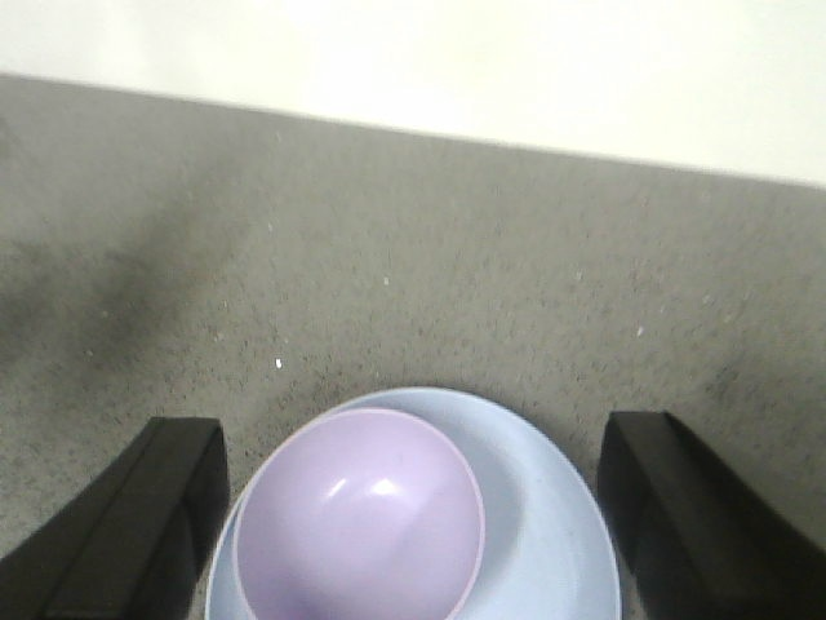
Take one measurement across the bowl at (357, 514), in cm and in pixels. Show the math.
Actual span ≈ 13.2 cm
Endpoints: (239, 514), (483, 514)
Span in pixels = 483 − 239 = 244 px
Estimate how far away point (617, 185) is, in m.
0.558
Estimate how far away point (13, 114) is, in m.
0.738
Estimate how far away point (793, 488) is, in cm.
38.5
